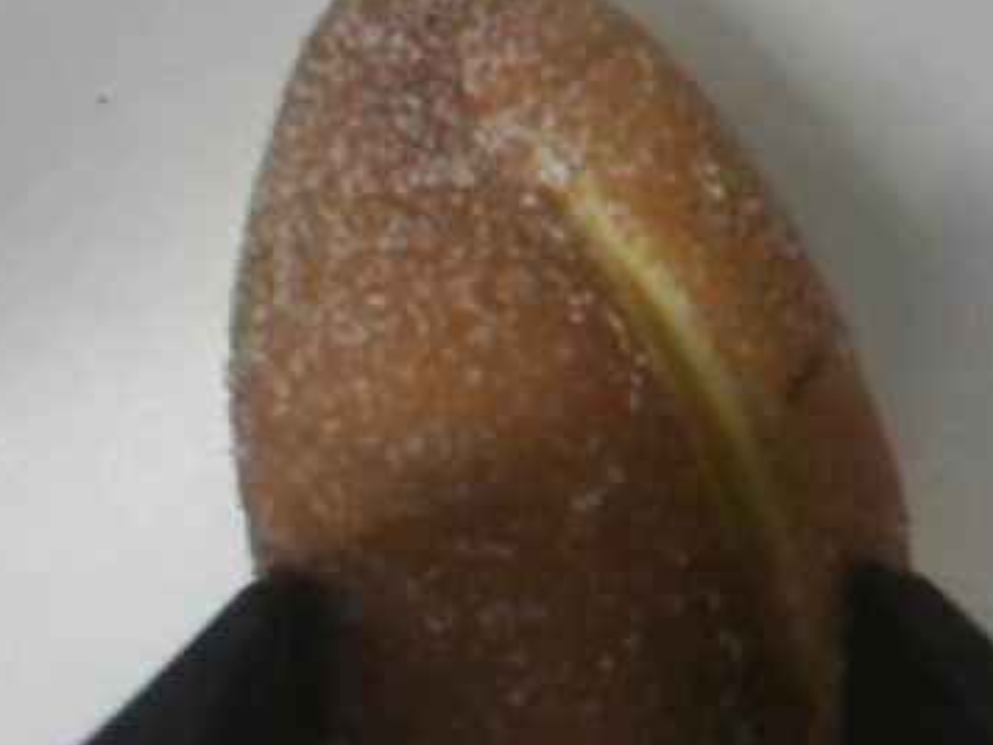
Q1. what move, relative to the hand itself, reaches the bread
Measure in m. A rough figure will do.
A1. left 0.00, up 0.02, back 0.00

